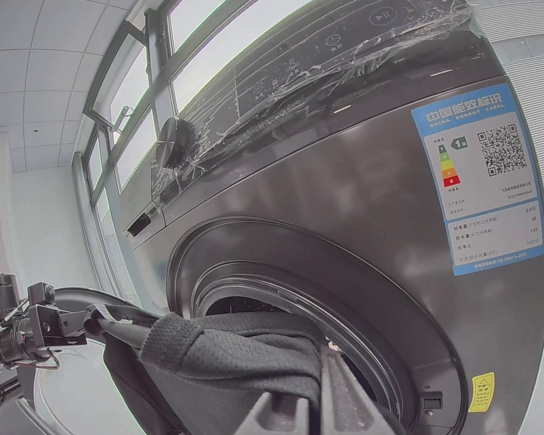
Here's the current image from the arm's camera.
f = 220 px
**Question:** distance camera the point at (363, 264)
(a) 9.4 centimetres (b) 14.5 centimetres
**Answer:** b

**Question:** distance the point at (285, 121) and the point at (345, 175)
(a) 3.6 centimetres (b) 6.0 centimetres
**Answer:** b

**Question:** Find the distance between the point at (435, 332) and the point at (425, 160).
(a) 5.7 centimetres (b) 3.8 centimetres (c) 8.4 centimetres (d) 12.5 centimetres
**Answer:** d

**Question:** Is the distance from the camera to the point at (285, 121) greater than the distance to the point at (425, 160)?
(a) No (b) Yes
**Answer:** b

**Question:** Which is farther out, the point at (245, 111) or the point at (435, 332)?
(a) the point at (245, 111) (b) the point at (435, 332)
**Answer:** a

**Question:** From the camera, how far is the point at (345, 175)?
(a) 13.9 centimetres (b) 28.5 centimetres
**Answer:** a

